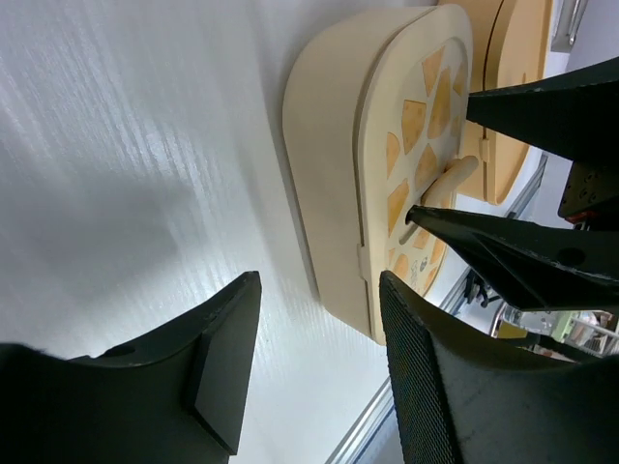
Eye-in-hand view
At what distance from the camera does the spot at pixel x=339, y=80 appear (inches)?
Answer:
5.4
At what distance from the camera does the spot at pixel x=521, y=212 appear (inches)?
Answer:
30.5
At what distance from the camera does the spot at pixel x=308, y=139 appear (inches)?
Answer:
6.0
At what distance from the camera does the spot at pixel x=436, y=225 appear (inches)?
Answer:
7.4
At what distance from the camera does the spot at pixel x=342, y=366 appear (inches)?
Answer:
12.7
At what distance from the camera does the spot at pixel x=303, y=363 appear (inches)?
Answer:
10.4
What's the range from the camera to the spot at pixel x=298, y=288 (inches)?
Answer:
8.9
